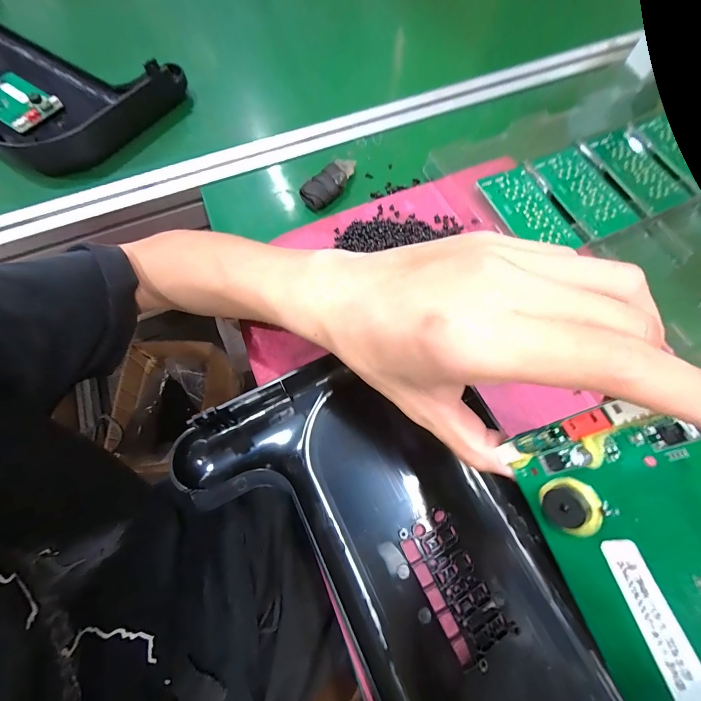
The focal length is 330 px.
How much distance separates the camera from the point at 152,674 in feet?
0.937

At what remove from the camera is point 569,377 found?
3.75 inches

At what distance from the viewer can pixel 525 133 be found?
1.193 feet

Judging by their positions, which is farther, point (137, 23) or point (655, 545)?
point (137, 23)

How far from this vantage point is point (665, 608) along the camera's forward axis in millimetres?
103

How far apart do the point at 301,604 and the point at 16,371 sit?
1.167 feet

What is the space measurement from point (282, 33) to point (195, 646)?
4.192 ft

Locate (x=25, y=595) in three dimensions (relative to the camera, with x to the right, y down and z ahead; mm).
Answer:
(-180, 135, 185)

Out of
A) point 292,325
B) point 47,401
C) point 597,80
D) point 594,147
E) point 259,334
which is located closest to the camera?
point 292,325

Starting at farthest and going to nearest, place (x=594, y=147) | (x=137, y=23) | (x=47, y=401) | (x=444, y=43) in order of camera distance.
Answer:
(x=444, y=43)
(x=137, y=23)
(x=594, y=147)
(x=47, y=401)

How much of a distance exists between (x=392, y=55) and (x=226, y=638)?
4.936ft

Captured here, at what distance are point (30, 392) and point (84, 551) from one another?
5.50 inches

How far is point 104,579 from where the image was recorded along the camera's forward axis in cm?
27.0

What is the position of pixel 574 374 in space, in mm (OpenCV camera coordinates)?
(63, 7, 94)

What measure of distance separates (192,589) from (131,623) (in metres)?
0.057

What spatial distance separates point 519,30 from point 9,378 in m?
1.476

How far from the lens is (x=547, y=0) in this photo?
3.087 ft

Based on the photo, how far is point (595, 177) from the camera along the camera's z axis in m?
0.342

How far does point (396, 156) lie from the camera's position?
36.7cm

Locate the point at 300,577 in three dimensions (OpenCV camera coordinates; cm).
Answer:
(-5.7, 26.1, 38.5)

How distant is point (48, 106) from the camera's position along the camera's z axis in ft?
1.335

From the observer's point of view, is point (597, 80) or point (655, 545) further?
point (597, 80)

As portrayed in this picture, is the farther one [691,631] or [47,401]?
[47,401]
